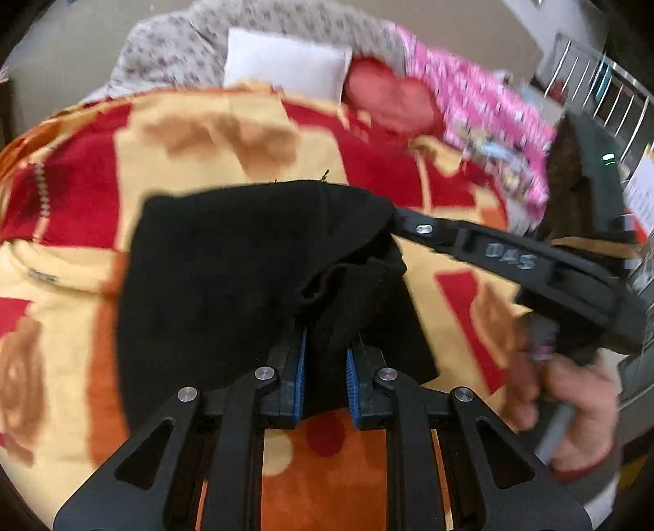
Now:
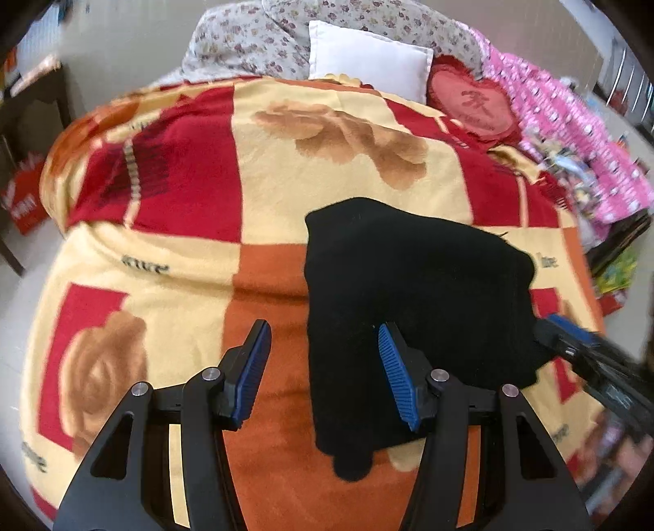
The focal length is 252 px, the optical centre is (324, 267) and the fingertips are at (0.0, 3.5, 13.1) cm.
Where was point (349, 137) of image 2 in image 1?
[216, 138]
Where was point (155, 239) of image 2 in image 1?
[53, 252]
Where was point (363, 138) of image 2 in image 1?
[230, 137]
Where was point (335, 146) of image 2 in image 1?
[202, 148]
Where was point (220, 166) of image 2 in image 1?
[104, 179]
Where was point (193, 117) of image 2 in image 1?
[92, 135]
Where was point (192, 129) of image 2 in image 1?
[86, 147]
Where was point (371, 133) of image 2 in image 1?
[239, 131]
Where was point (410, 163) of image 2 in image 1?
[279, 155]
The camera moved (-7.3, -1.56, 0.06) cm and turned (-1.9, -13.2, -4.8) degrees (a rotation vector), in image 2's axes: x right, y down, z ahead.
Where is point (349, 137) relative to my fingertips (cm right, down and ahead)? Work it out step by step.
Same point in image 1: (216, 138)
Lens distortion: too large to triangulate
Estimated depth ≈ 23.0 cm
Right of the camera ≈ 2.6 cm
Down from the camera ≈ -13.2 cm
From the fingertips = (right, down, depth) - fingertips = (2.6, -13.2, 23.0) - (0.0, 3.5, 13.1) = (2.6, -16.7, 9.9) cm
If I closed now, would that point be between the fingertips? no
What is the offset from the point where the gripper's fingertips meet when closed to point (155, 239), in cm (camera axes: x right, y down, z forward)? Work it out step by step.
Same point in image 1: (53, 252)
Lens distortion: too large to triangulate
Estimated depth ≈ 19.1 cm
Right of the camera ≈ -15.3 cm
Down from the camera ≈ -2.5 cm
From the fingertips = (right, down, depth) - fingertips = (-15.3, -2.5, 19.1) - (0.0, 3.5, 13.1) = (-15.3, -6.0, 6.0) cm
If I closed now, would that point be between the fingertips? no
